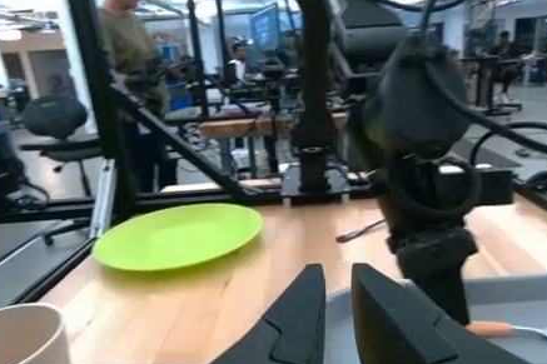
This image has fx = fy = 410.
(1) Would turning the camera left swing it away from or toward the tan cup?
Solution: Toward.
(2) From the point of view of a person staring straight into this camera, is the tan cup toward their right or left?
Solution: Right.
